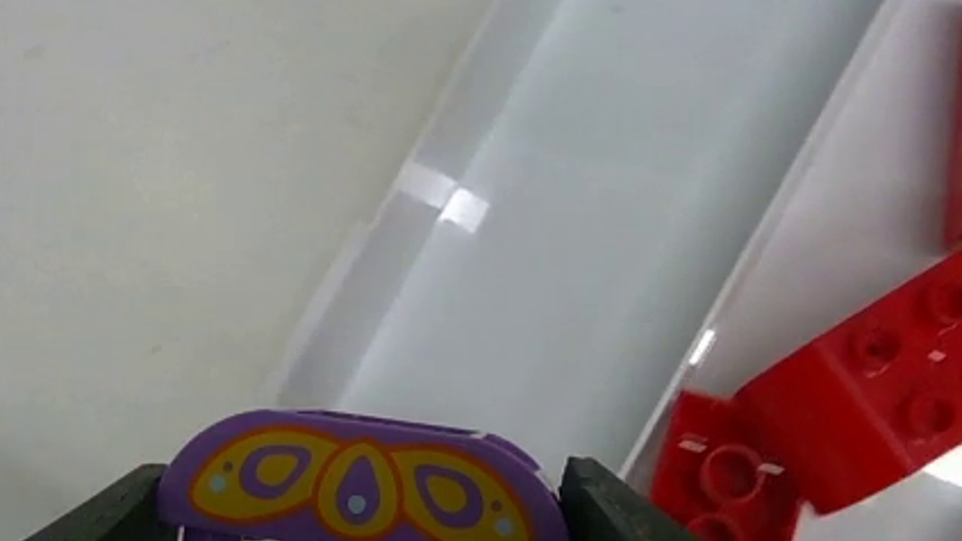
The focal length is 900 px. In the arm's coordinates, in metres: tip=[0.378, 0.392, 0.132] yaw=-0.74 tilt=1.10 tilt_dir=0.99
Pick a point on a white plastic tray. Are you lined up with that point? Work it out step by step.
White plastic tray: pixel (678, 160)
Spot straight below the gripper: (370, 481)
Offset right in the image ≈ 0.055 m
Offset up in the image ≈ 0.087 m
Image right, in the arm's axes = (cos(yaw), sin(yaw)) = (cos(-0.74), sin(-0.74)) = (0.738, -0.674)
Image up, in the arm's axes = (-sin(yaw), cos(yaw)) = (0.674, 0.738)
Move = offset right × image right + offset up × image up = 0.055 × (0.738, -0.674) + 0.087 × (0.674, 0.738) = (0.099, 0.027) m
Goal = tip + move = (0.378, 0.392) + (0.099, 0.027) = (0.477, 0.419) m
Distance to move = √(0.099² + 0.027²) = 0.103 m
Lined up (within 0.02 m)? 0.103 ≥ 0.02, so no
